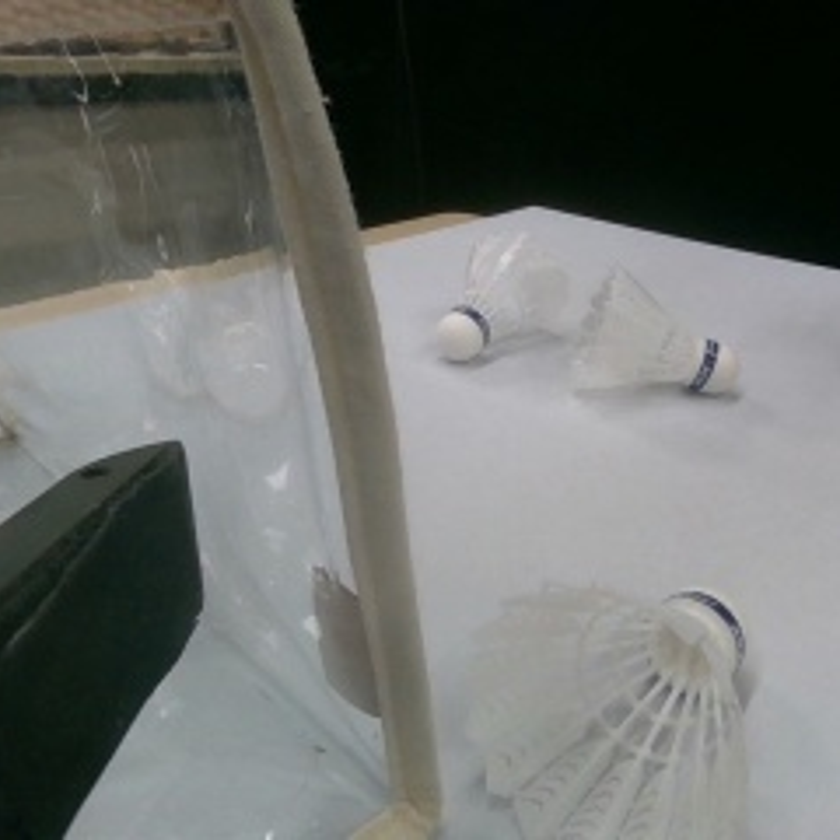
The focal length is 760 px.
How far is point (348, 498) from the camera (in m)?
0.134
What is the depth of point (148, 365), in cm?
36.9
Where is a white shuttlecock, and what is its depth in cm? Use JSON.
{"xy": [617, 677], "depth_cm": 21.7}
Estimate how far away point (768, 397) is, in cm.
38.6
